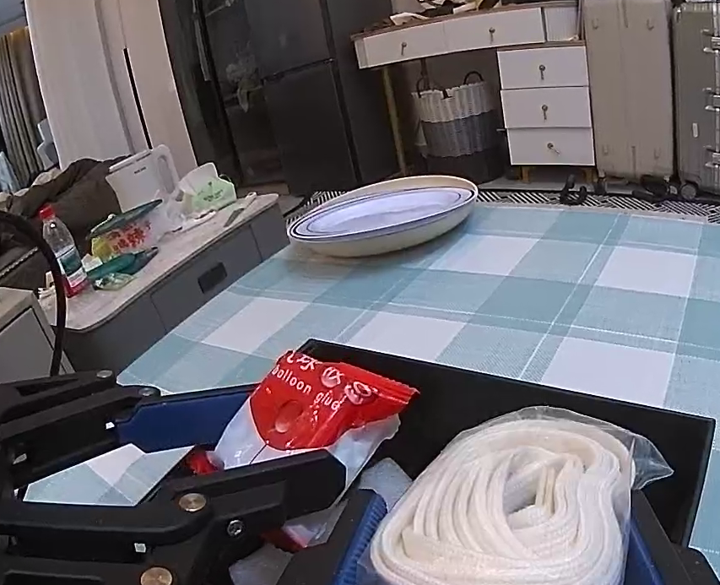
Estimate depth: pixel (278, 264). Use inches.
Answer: 22.3 inches.
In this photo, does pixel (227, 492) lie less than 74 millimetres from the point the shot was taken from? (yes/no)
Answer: No.
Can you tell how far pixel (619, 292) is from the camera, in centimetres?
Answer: 34.9 centimetres.
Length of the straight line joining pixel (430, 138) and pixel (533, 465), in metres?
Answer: 2.187 metres.
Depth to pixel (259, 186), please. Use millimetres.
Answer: 3007 millimetres.
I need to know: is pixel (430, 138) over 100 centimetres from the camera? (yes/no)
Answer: Yes.
